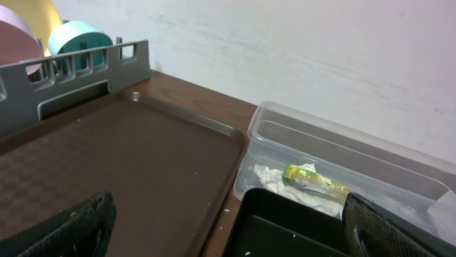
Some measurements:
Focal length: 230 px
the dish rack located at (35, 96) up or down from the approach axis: down
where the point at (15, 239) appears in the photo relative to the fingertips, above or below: below
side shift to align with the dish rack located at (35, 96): left 29 centimetres
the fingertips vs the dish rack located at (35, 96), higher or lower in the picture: lower
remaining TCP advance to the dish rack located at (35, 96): 26 centimetres
